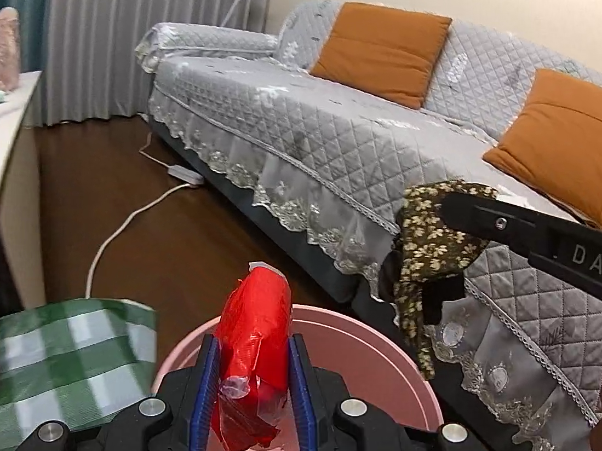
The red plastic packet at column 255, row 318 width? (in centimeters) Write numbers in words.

two centimetres

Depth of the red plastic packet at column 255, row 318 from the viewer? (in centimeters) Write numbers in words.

twelve centimetres

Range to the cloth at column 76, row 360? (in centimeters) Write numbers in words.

twenty-one centimetres

